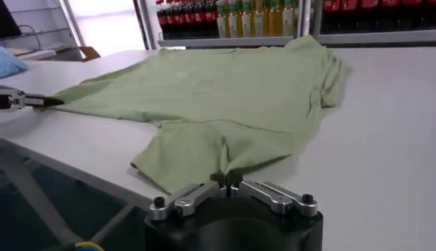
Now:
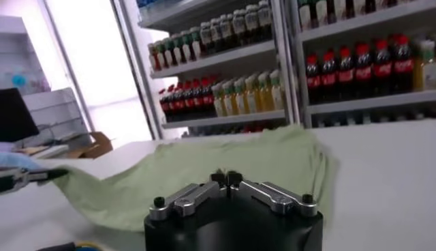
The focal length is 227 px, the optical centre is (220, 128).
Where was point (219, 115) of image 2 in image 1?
[222, 36]
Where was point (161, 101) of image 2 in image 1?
[158, 13]
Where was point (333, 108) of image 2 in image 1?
[346, 39]
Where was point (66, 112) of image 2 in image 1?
[51, 20]
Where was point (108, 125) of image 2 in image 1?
[99, 38]
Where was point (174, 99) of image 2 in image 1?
[173, 13]
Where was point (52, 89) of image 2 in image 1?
out of view
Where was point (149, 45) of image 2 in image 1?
out of view
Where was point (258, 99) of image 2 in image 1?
[267, 20]
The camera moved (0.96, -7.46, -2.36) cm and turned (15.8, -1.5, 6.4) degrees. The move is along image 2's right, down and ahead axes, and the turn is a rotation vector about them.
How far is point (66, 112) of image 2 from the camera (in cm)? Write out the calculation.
In image 1: (51, 20)
Lens distortion: small
Corrected for the turn = (51, 20) rotated by (-15.8, 1.5, -6.4) degrees = (65, 107)
Parallax in y = 107 - 112 = -5 px, too small to triangulate
Estimated depth ≈ 308.9 cm
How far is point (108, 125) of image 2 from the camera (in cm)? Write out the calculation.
In image 1: (99, 38)
Lens distortion: small
Corrected for the turn = (99, 38) rotated by (-15.8, 1.5, -6.4) degrees = (108, 118)
Parallax in y = 118 - 125 = -7 px, too small to triangulate
Estimated depth ≈ 295.0 cm
